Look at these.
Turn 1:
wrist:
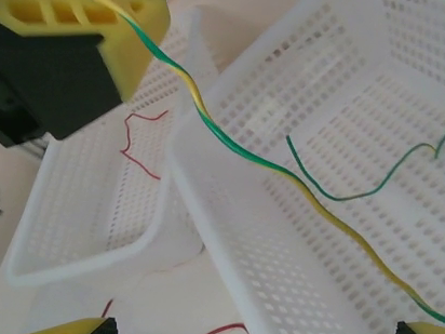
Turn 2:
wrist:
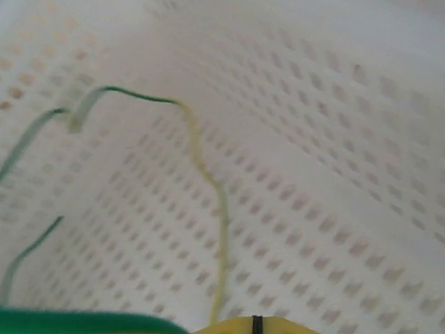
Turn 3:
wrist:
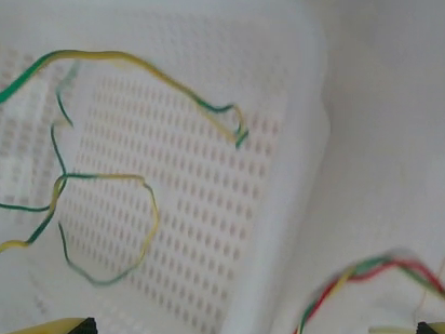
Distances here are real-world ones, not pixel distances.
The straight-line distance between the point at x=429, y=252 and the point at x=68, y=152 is 35.3 cm.
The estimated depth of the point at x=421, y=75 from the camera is 24.5 cm.
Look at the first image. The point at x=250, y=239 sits 34.9 cm from the camera.
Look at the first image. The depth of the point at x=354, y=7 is 40.3 cm.
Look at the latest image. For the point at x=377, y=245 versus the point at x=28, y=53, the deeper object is the point at x=28, y=53.
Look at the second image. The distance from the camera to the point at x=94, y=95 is 27.5 cm.
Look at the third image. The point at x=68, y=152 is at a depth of 44.5 cm.
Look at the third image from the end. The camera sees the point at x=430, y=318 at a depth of 29.3 cm.
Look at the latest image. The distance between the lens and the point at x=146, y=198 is 37.1 cm.
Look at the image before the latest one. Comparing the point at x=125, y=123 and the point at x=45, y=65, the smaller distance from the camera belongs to the point at x=45, y=65.
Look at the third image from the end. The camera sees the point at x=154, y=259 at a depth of 45.5 cm.
